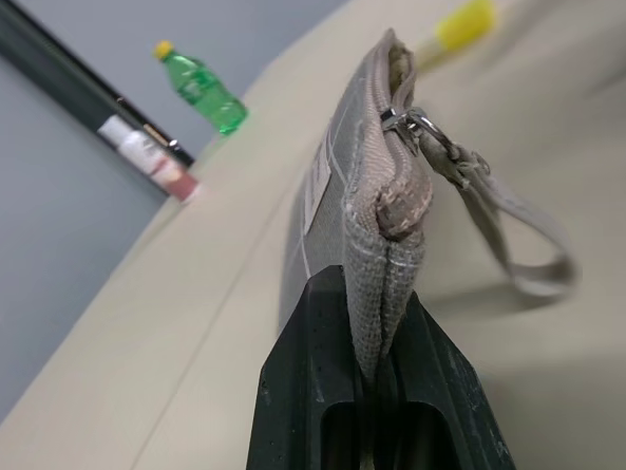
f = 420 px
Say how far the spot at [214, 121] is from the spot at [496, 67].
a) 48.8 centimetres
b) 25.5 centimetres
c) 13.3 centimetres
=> a)
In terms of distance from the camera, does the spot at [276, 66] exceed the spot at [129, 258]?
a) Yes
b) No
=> a)
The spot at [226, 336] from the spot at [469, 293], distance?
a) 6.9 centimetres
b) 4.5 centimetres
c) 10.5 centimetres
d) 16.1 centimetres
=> d)
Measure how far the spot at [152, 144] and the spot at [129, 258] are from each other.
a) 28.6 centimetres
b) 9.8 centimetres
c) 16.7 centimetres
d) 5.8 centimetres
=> c)
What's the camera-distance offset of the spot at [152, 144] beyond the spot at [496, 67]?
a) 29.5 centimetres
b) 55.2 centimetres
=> a)
